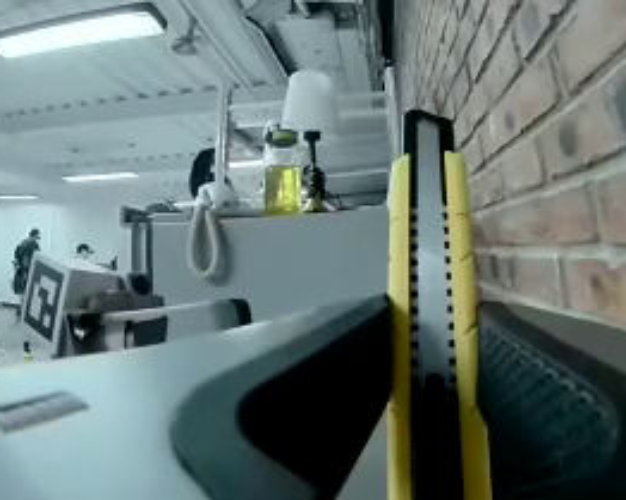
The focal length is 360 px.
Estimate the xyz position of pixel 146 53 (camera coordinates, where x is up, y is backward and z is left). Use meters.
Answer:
(1.425, -2.673, 1.420)

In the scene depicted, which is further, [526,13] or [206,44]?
[206,44]

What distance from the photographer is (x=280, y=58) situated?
7.027ft

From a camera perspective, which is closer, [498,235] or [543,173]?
[543,173]

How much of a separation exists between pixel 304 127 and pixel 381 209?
1.218ft

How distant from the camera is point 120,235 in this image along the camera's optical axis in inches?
26.00

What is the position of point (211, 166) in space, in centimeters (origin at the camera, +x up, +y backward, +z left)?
(27.1, -127.6, 35.6)

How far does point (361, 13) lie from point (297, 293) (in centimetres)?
145.9

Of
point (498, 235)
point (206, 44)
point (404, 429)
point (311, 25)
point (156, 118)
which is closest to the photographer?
point (404, 429)

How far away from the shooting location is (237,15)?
209.7 centimetres

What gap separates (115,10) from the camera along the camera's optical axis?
59.96 inches

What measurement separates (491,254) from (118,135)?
450.0cm

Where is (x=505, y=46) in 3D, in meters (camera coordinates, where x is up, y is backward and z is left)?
(0.212, -0.303, -0.197)

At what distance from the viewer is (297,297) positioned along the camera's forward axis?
0.619m

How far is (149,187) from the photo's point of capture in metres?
4.660

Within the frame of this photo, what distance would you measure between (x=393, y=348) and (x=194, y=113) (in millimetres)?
3742

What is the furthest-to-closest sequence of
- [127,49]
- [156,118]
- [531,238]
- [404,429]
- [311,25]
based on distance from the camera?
1. [156,118]
2. [127,49]
3. [311,25]
4. [531,238]
5. [404,429]

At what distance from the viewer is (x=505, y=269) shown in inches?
17.66

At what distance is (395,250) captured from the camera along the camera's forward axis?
0.390 ft

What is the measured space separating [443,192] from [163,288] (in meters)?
0.623

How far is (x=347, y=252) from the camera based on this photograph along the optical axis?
605 mm

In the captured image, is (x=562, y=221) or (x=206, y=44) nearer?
(x=562, y=221)

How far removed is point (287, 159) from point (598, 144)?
559 millimetres
